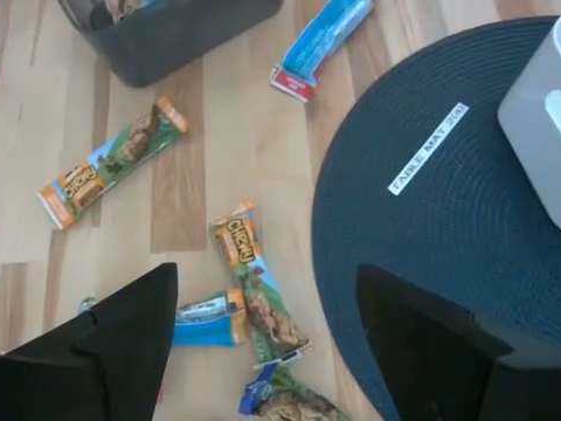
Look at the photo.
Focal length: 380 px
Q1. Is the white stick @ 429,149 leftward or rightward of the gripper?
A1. Right

